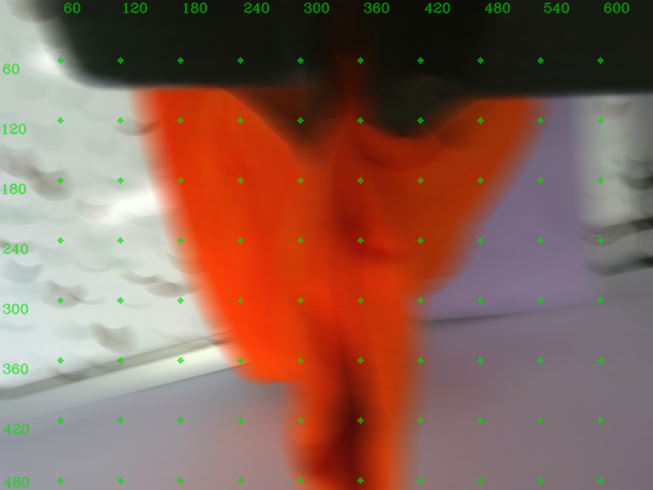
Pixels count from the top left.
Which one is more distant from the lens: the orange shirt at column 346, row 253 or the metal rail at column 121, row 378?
The metal rail
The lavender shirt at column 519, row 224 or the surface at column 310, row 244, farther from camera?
The lavender shirt at column 519, row 224
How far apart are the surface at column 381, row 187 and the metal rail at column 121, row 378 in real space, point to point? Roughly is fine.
About 296 mm
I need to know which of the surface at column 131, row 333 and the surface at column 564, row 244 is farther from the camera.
The surface at column 131, row 333
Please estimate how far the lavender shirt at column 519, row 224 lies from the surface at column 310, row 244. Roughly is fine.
About 206 mm
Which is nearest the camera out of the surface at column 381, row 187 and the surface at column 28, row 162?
The surface at column 381, row 187
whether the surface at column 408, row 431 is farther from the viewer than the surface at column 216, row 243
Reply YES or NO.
NO
